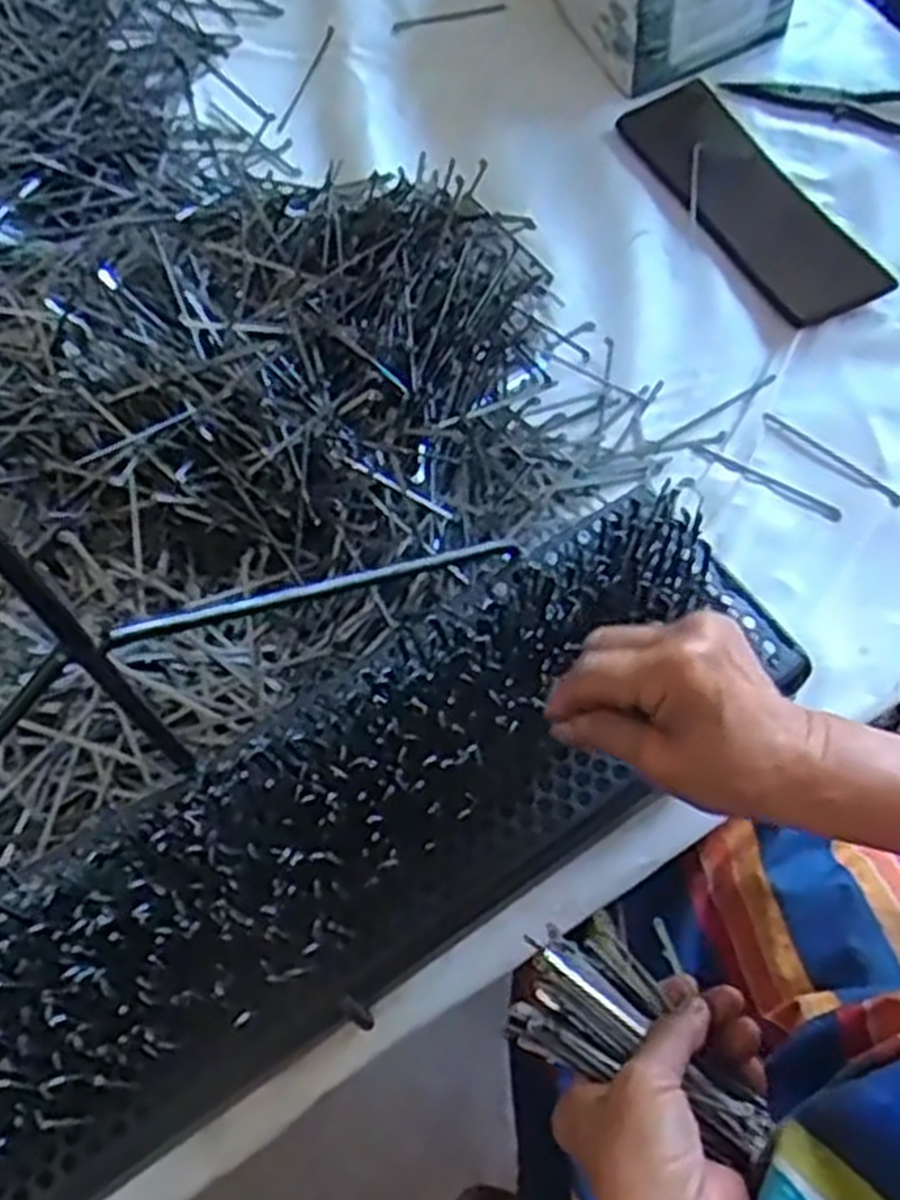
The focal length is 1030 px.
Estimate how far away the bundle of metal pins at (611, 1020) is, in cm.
46.8
